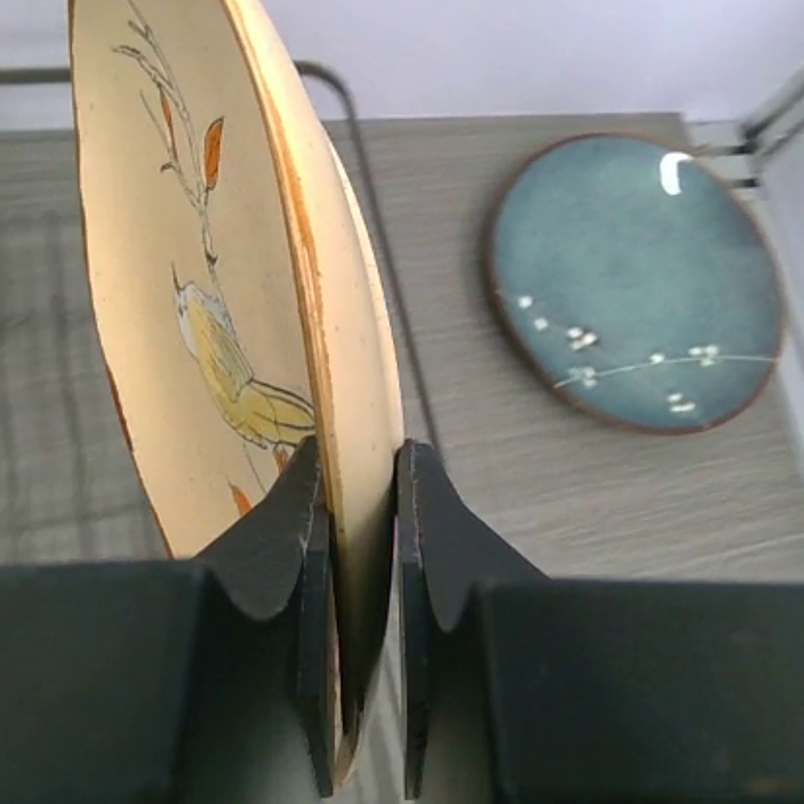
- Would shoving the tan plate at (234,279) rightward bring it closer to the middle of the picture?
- Yes
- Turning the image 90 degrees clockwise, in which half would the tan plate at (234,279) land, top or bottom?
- Top
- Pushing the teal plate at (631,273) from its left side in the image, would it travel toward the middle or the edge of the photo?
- The edge
